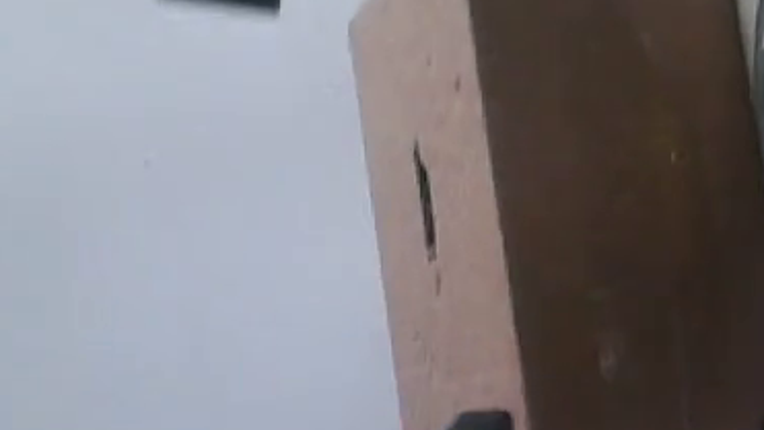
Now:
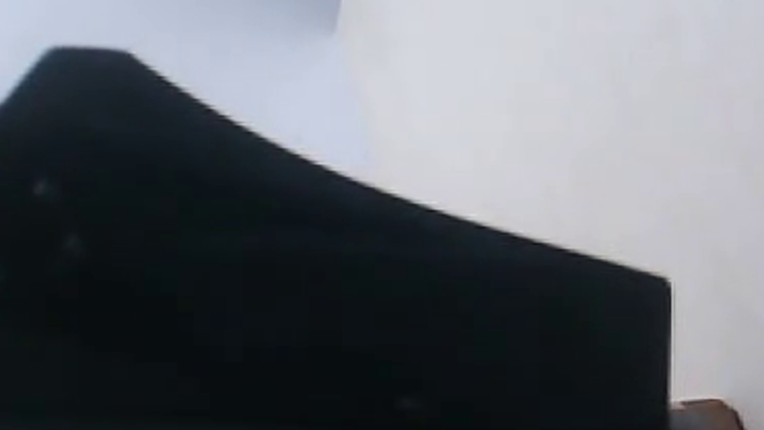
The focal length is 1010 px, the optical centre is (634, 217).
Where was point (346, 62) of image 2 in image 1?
out of view
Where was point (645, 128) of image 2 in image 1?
out of view
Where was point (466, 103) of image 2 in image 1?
out of view
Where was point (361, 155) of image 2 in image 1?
out of view
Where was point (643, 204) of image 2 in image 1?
out of view
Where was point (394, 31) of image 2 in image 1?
out of view
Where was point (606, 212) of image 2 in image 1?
out of view
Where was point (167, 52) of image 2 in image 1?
out of view
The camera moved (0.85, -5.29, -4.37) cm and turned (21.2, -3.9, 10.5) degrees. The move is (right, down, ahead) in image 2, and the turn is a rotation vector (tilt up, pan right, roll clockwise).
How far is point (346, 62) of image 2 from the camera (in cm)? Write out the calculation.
Match in image 1: out of view, so can't triangulate
Depth ≈ 108.1 cm
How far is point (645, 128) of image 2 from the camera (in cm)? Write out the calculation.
Match in image 1: out of view, so can't triangulate
Depth ≈ 49.3 cm
